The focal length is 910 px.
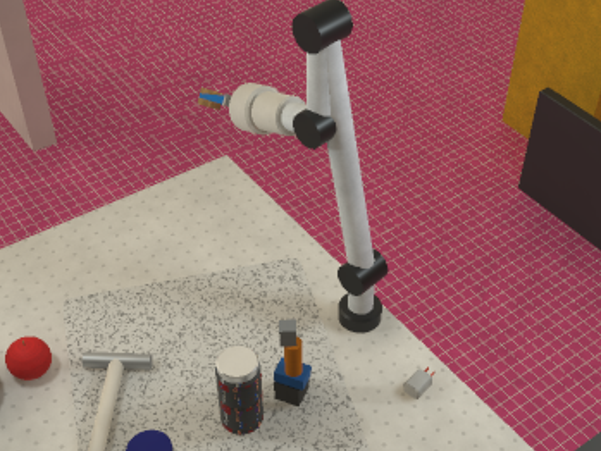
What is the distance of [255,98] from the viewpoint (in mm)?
1461

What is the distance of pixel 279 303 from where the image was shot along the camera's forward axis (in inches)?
64.23

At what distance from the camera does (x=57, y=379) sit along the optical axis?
1511 millimetres

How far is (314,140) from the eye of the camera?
1356mm

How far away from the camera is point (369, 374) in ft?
4.97

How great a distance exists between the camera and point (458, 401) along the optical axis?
1.47m
